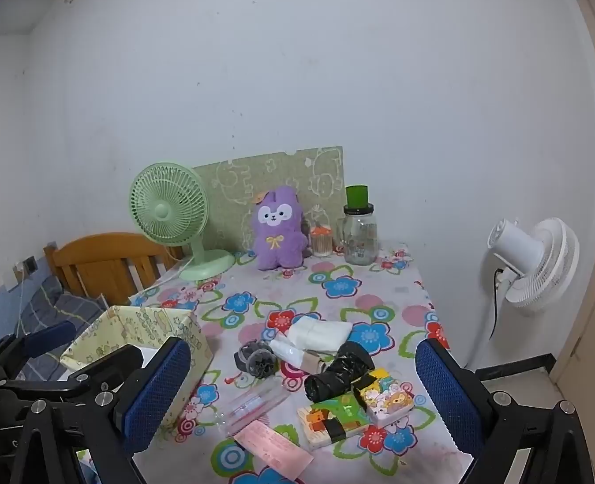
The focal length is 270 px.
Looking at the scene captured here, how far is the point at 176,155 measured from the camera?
2.538 ft

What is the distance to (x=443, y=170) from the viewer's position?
667 mm

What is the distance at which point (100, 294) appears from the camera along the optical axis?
1.009 metres

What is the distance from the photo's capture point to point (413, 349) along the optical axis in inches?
14.27

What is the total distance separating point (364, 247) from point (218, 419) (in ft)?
1.592

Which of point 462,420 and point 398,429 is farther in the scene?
point 398,429

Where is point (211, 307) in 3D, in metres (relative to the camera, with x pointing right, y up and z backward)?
(-0.189, -0.141, -0.561)

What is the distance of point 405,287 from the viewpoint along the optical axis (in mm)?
528

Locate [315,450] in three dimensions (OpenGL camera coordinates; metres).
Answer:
(0.019, -0.231, -0.238)

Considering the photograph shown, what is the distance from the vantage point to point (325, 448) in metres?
0.240

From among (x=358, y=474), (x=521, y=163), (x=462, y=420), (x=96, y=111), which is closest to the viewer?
(x=462, y=420)

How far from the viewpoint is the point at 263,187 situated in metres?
0.773

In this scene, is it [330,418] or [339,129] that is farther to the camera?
[339,129]

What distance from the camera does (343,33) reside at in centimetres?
57.1

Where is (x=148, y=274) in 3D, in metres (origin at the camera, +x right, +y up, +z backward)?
(-0.569, -0.116, -0.921)

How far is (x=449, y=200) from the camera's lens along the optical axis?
69.2cm

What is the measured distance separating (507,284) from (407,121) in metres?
0.524

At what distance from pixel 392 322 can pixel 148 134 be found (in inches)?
34.98

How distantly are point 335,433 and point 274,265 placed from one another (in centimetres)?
48.8

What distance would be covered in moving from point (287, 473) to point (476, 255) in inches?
31.77

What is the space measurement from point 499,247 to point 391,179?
13.74 inches

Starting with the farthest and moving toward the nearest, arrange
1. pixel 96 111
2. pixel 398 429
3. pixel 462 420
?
pixel 96 111 > pixel 398 429 > pixel 462 420

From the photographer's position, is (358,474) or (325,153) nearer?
(358,474)
